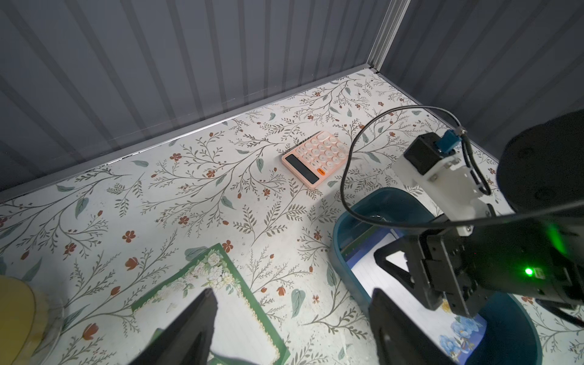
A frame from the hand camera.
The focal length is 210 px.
What is the forward (approach-axis) distance from the jaw tips to the pinkish calculator? Use centimetres. No need to be exact. Reply in plain English.
Answer:
Roughly 32 cm.
Is the robot's tool lined up with the pinkish calculator, allowing 3 cm of error? (yes/no)
Answer:
No.
